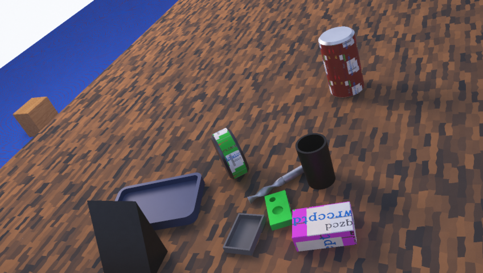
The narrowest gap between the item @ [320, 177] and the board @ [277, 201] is 37mm.
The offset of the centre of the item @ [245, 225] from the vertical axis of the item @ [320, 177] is 149mm.
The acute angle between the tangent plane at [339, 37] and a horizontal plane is 2°.
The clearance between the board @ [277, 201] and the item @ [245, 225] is 6mm.
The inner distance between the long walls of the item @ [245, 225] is 38mm.
